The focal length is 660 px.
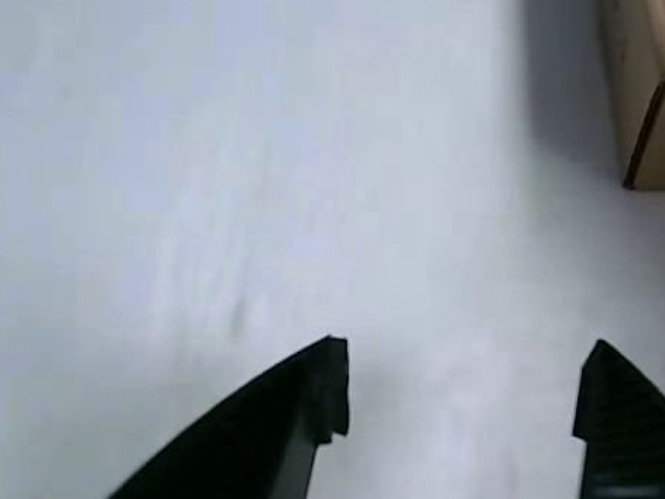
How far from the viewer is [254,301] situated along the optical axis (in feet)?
0.74

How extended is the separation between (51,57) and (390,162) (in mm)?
177

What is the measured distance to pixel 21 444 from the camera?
0.702ft

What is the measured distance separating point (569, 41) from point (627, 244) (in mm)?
101

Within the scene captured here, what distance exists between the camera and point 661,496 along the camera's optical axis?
0.09 meters

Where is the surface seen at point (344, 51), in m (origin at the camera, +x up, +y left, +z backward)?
(0.086, -0.006, -0.287)

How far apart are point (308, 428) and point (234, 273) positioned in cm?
12.3

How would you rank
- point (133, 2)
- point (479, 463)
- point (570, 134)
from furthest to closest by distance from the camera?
point (133, 2) → point (570, 134) → point (479, 463)

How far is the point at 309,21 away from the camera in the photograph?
30.2 centimetres

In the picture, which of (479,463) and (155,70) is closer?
(479,463)

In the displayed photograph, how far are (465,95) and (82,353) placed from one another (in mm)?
171

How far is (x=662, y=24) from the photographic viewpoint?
0.624 ft

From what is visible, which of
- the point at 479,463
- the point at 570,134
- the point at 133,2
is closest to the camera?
the point at 479,463

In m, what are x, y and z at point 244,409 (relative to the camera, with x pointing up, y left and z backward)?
(-0.027, 0.015, -0.112)

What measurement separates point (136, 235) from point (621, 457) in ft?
0.65

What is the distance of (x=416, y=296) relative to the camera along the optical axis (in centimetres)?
21.5

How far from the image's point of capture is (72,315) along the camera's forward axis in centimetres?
23.7

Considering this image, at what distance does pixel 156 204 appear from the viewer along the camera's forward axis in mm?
258

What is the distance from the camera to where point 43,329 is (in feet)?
0.78

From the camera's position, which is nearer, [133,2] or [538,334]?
[538,334]

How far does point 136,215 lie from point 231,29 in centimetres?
10.5

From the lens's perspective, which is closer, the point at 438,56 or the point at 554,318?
the point at 554,318

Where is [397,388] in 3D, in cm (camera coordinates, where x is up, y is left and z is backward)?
(-4.2, -2.0, -19.9)
